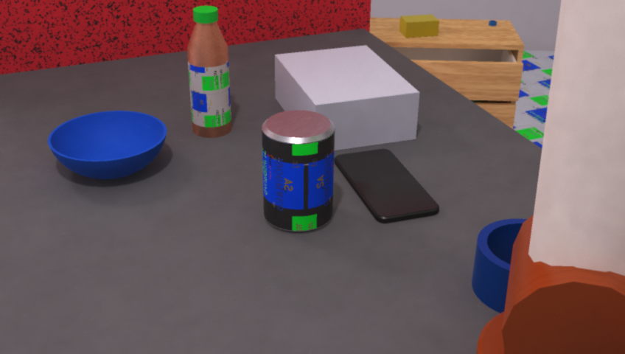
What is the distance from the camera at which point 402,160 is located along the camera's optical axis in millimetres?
963

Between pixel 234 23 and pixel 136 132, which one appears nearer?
pixel 136 132

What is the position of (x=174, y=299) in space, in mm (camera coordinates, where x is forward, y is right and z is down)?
(719, -126, 112)

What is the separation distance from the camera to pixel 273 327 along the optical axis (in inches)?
27.03

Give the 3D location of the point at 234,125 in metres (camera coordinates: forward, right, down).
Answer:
(1.045, -0.105, -0.068)

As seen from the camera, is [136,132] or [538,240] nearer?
[538,240]

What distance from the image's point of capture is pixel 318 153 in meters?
0.776

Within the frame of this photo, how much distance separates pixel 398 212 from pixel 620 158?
375 millimetres

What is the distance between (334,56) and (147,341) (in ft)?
1.797

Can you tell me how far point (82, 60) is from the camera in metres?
1.235

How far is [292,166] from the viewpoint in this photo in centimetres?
77.7

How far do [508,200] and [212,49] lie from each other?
1.294 ft

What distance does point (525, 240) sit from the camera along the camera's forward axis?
598 mm

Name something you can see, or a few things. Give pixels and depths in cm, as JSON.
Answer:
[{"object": "bowl", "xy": [107, 143], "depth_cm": 97.3}, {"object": "phone", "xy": [385, 186], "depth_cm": 89.0}]

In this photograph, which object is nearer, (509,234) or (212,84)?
(509,234)

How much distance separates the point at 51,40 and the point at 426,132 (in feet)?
1.948

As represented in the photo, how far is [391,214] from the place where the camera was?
83.6 centimetres

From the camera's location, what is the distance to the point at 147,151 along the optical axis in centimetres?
88.4
